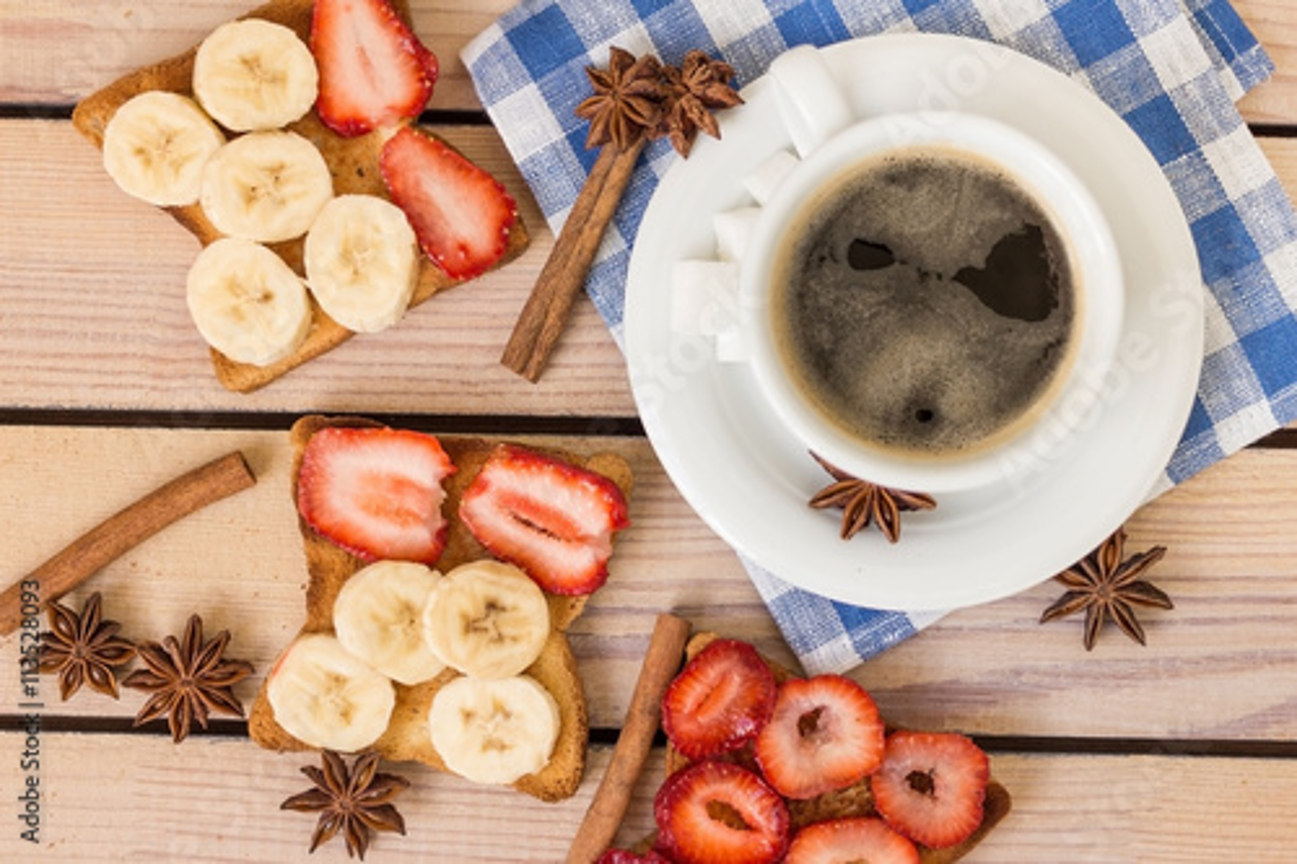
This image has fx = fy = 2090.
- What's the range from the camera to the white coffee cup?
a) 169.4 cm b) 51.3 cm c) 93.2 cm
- b) 51.3 cm
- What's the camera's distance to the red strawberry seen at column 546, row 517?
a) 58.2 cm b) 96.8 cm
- a) 58.2 cm
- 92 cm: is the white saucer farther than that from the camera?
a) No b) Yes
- a) No
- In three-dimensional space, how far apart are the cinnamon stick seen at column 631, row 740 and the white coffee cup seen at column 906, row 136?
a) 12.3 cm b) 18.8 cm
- b) 18.8 cm
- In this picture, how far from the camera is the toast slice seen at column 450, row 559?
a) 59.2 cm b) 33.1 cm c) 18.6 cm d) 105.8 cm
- a) 59.2 cm
